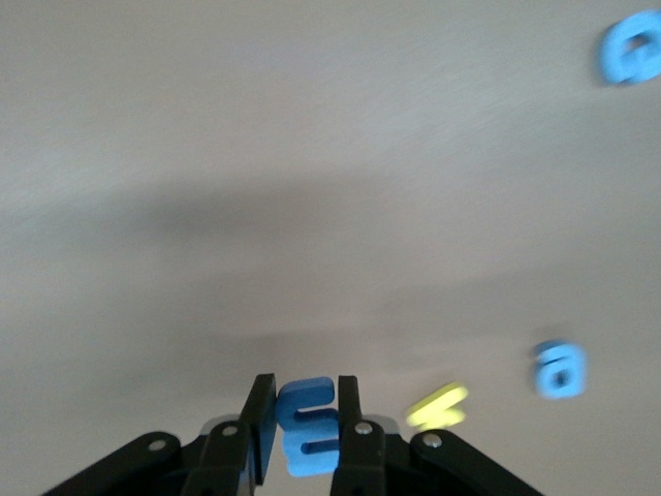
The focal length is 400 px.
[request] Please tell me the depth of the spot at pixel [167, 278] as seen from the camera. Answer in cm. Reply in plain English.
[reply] It's 22.2 centimeters away.
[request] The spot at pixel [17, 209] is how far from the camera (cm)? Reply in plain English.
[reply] 21.2 centimeters or so.
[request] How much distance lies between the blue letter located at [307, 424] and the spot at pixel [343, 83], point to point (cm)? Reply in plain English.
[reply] I get 15.9 centimeters.
